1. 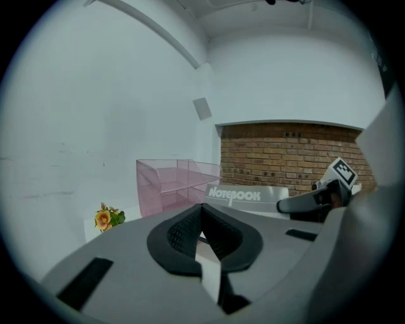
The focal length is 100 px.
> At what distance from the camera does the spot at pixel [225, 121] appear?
89.1 centimeters
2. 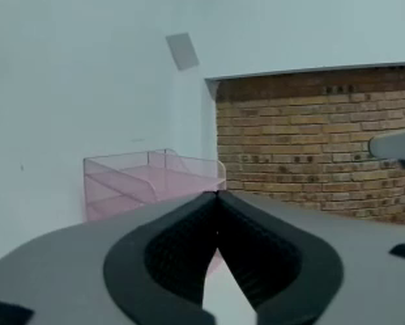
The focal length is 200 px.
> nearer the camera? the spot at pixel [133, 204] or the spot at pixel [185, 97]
the spot at pixel [133, 204]
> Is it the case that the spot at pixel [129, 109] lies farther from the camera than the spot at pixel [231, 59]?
no
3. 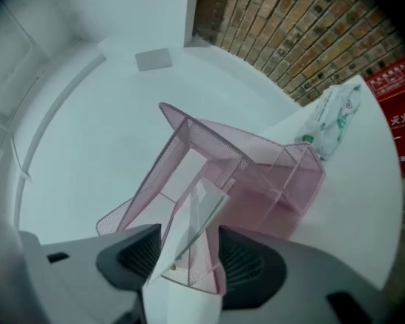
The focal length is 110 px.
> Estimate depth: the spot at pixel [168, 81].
62.3 centimeters
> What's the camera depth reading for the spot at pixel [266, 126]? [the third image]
63.7 centimeters
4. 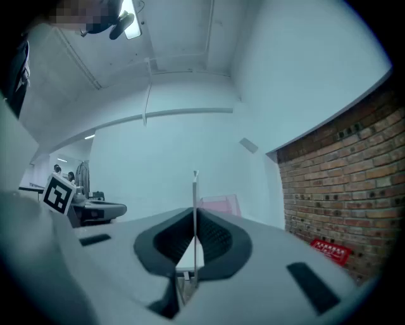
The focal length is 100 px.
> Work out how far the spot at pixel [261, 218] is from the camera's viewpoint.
88.9 centimeters
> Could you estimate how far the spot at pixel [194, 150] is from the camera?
109.2 centimeters
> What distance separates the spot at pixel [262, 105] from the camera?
83.0 centimeters
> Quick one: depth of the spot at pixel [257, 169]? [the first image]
87.9 centimeters
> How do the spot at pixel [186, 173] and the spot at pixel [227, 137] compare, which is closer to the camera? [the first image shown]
the spot at pixel [186, 173]
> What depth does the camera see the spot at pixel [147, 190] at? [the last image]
97.0 centimeters
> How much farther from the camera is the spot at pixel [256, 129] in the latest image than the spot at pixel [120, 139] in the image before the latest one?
49.1 centimeters
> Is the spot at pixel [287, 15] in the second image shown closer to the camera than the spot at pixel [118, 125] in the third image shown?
no
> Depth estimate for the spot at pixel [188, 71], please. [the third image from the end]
104.8 centimeters
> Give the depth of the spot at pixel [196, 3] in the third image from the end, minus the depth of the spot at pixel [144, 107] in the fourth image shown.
-23.8 centimeters
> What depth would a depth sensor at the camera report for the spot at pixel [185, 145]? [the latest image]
110.4 centimeters
